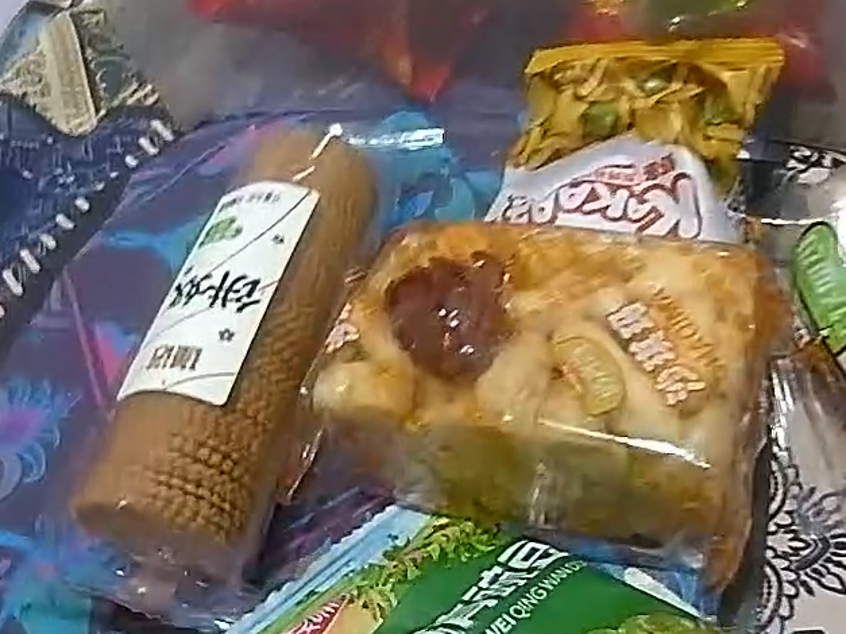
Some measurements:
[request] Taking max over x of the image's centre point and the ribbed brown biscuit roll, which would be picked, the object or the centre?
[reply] the centre
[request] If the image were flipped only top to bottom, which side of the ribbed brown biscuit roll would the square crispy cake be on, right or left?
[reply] right
